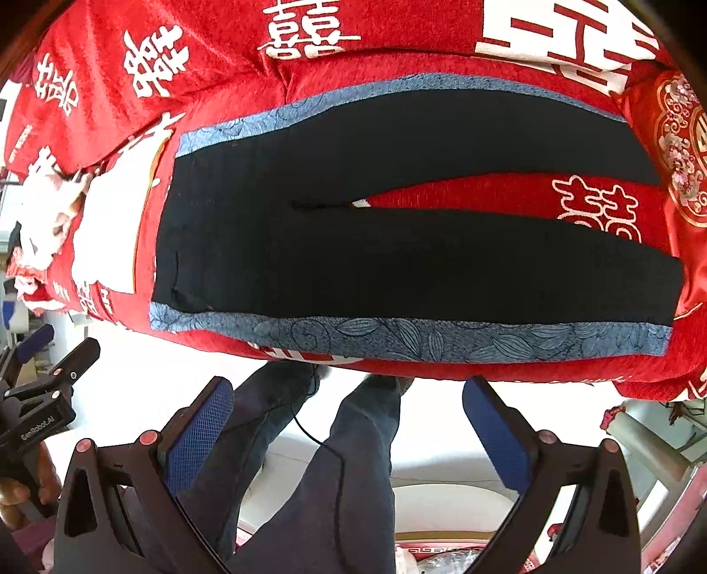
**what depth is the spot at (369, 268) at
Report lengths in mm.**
287mm.

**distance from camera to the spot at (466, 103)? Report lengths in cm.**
25cm.

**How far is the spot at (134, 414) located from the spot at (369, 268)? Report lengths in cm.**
170cm.

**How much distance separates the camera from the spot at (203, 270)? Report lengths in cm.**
34cm.

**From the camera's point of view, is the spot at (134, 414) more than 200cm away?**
Nope.

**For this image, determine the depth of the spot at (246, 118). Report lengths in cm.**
35cm.

